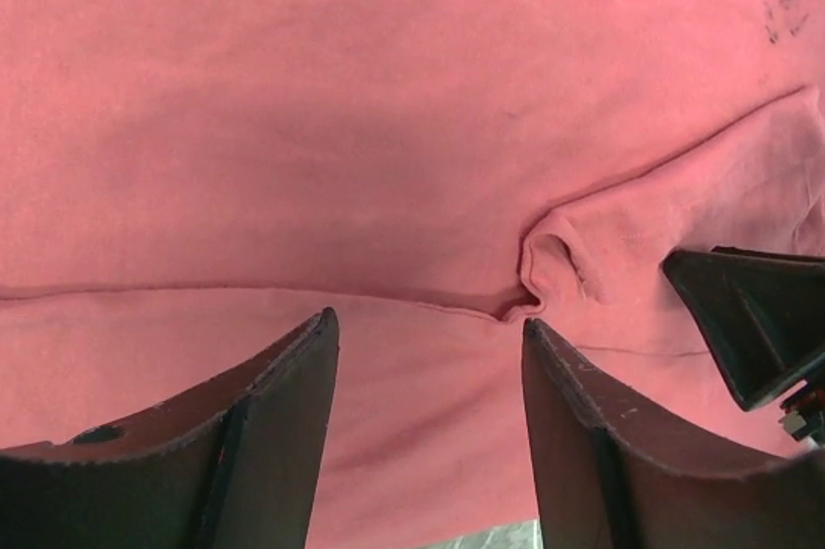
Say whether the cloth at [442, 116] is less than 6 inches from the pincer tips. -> yes
